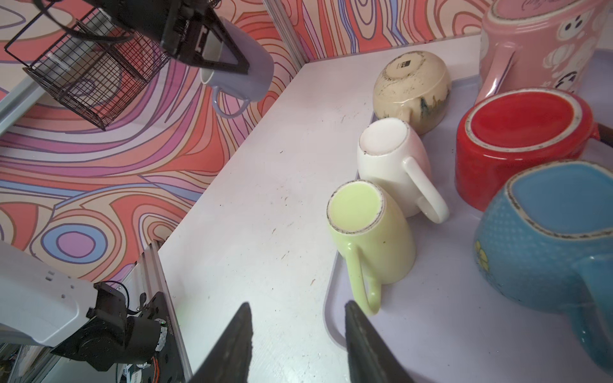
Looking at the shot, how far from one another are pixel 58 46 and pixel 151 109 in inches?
6.92

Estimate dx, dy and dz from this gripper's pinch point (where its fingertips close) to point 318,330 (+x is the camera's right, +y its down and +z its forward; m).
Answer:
(0.031, 0.111, 0.168)

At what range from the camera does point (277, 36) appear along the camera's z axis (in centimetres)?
69.2

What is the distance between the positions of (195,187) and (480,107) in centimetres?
67.1

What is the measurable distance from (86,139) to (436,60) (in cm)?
69.7

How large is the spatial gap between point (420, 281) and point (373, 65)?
0.46 metres

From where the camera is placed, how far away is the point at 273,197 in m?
0.44

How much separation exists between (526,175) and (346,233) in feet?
0.42

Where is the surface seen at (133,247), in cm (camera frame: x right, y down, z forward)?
(-45.4, 15.0, 60.6)

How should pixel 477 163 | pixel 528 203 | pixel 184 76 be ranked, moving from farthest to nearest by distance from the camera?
pixel 184 76
pixel 477 163
pixel 528 203

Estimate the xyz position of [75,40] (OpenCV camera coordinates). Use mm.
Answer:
(-425, -276, 416)

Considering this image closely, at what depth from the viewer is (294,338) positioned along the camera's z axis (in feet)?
0.90

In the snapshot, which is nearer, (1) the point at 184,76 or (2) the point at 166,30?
(2) the point at 166,30

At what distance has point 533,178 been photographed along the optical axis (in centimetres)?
14.1

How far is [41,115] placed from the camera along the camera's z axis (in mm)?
441

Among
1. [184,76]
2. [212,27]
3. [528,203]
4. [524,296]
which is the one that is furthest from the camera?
[184,76]

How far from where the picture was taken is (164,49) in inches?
8.62

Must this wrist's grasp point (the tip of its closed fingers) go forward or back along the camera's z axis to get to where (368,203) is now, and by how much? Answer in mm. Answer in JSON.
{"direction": "forward", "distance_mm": 104}

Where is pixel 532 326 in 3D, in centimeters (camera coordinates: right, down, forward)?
(19.5, 10.4, 17.6)

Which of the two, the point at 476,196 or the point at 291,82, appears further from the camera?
the point at 291,82

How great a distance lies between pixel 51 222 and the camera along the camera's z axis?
19.37 inches

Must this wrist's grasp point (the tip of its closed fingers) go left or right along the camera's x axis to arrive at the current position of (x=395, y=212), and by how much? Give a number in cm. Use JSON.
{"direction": "right", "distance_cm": 9.5}

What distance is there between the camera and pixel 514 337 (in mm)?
177

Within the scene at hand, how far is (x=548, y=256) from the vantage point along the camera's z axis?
0.13m

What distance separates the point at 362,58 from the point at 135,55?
1.740ft

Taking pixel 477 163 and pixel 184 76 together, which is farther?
pixel 184 76

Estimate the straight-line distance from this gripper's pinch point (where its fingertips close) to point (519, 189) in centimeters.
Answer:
16.7
